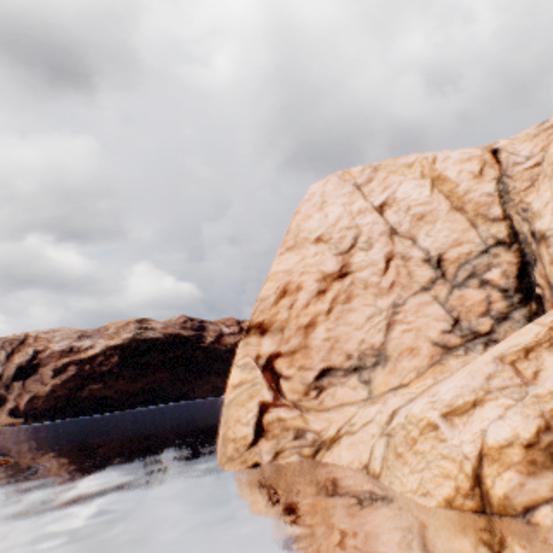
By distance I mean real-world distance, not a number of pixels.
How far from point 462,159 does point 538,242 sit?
50.1ft

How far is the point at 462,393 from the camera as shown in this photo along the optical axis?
29644 mm

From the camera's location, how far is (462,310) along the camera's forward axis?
48.7 metres

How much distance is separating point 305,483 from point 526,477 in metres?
15.0

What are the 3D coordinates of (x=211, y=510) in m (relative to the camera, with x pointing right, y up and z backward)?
(-3.53, -13.45, -32.28)

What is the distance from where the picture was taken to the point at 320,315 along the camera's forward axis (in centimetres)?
5417

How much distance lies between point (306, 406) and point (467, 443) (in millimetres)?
23621

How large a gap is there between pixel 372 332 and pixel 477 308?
32.6ft

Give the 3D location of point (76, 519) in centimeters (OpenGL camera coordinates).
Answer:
(-1172, -1461, -3484)

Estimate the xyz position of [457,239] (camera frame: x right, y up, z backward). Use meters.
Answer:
(17.51, 3.52, -51.45)

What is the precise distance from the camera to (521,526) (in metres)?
22.6

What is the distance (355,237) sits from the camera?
57.5 m

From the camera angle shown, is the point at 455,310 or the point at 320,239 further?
the point at 320,239

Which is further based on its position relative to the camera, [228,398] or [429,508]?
[228,398]

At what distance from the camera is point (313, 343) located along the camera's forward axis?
5299 centimetres

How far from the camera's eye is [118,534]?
30648mm

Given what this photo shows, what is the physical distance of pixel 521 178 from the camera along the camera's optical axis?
48.4 metres

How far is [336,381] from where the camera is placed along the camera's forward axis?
5086 centimetres

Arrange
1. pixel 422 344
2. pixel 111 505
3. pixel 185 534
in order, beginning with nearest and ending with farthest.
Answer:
pixel 185 534
pixel 111 505
pixel 422 344

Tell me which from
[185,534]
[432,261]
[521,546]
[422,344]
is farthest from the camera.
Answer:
[432,261]

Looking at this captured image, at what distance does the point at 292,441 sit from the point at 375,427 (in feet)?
26.1

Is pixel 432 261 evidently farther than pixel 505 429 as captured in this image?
Yes

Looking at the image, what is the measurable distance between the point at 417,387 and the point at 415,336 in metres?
7.45
